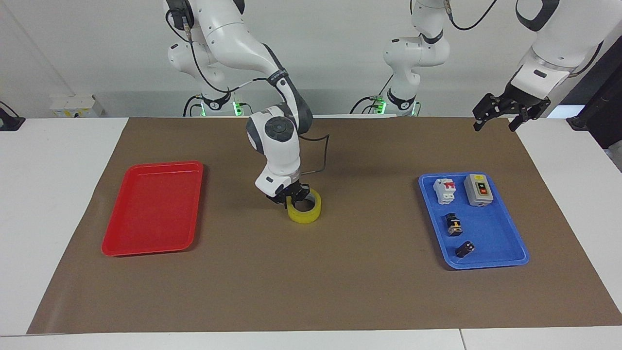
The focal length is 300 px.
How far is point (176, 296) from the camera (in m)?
0.82
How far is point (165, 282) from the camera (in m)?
0.84
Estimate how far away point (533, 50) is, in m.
0.56
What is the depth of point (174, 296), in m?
0.82
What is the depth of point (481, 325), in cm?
79.6
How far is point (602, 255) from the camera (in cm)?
92.6
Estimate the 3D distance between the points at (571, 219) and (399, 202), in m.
0.57
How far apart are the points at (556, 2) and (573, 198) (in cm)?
82.2
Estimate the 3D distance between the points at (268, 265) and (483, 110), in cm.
68.9
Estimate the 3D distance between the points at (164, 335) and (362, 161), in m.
0.81
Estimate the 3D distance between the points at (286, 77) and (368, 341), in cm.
72.1
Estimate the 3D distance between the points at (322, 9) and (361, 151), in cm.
83.3
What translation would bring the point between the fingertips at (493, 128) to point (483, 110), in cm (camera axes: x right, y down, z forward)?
-6.6, -3.0, -7.3
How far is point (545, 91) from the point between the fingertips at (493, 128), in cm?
20.8
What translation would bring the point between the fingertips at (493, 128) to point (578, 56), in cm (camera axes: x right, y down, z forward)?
1.4, -9.1, -21.9
